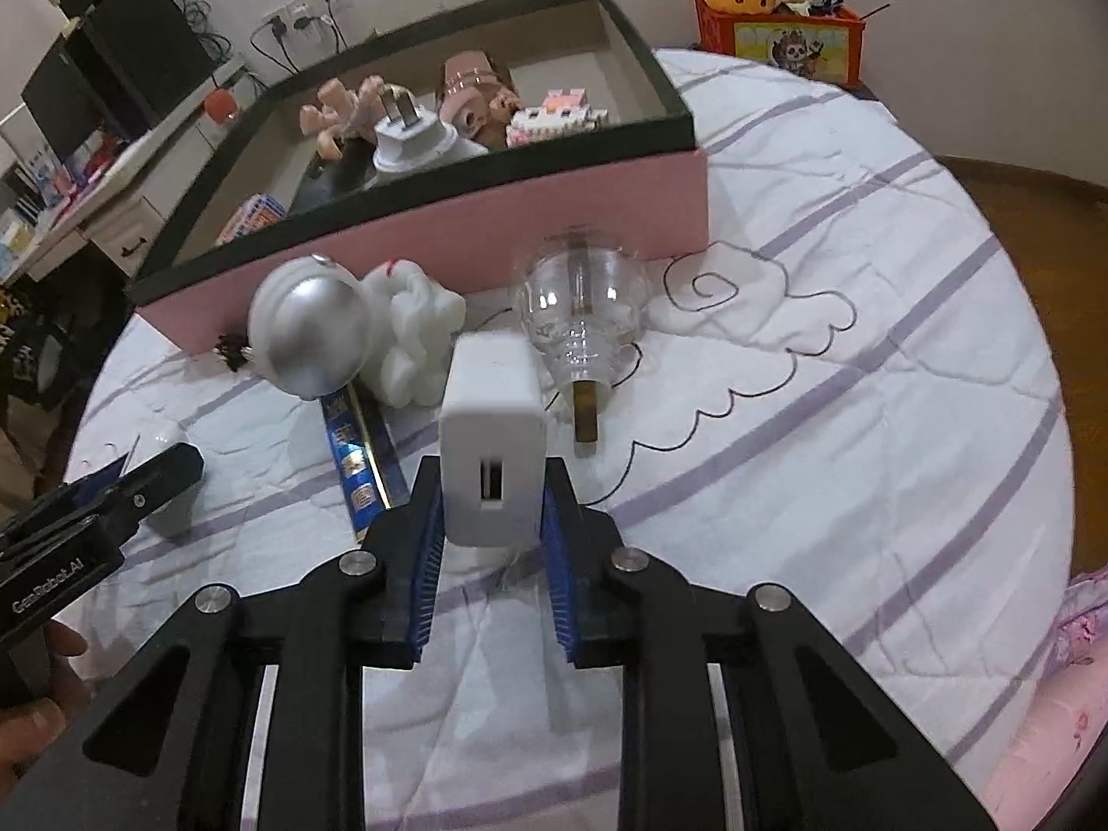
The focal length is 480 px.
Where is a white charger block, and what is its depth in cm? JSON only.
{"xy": [495, 435], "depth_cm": 10.6}
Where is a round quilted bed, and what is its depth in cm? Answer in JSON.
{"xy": [849, 443], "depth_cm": 11.1}
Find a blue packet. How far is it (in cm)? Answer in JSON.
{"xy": [355, 450], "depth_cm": 15.1}
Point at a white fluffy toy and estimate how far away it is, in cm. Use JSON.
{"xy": [413, 318], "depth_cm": 14.9}
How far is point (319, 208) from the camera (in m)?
0.165
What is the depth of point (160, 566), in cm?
16.5
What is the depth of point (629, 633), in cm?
6.3
